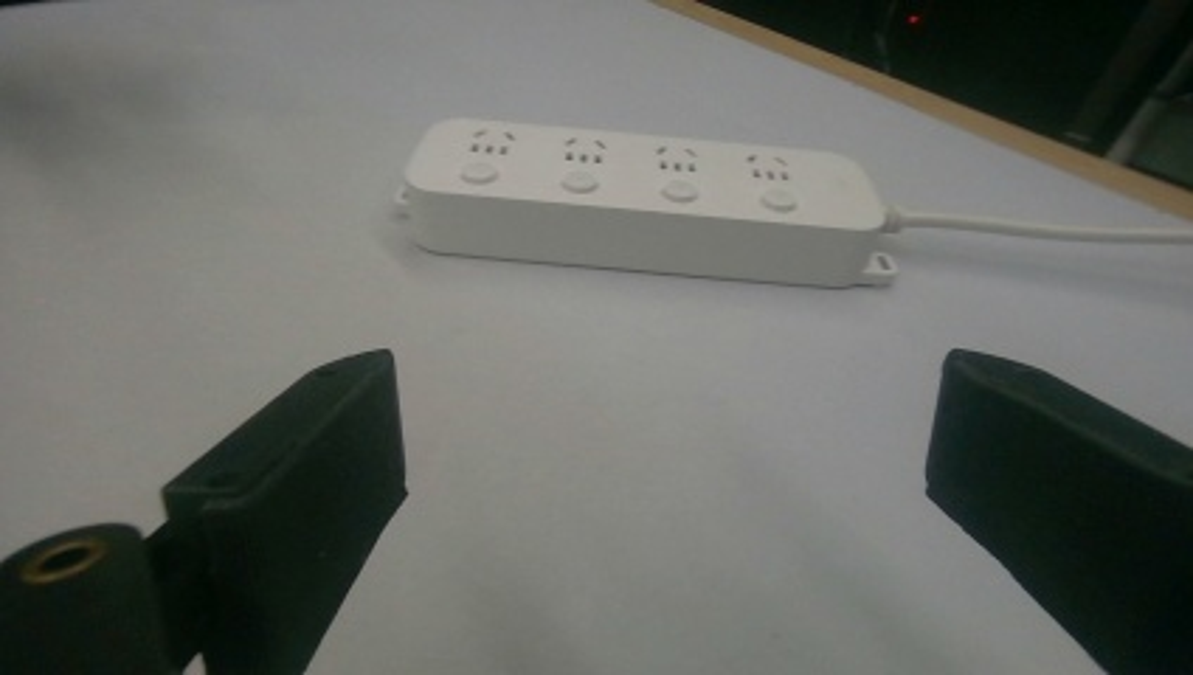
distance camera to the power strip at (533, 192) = 25 centimeters.
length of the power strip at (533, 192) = 19 centimeters.
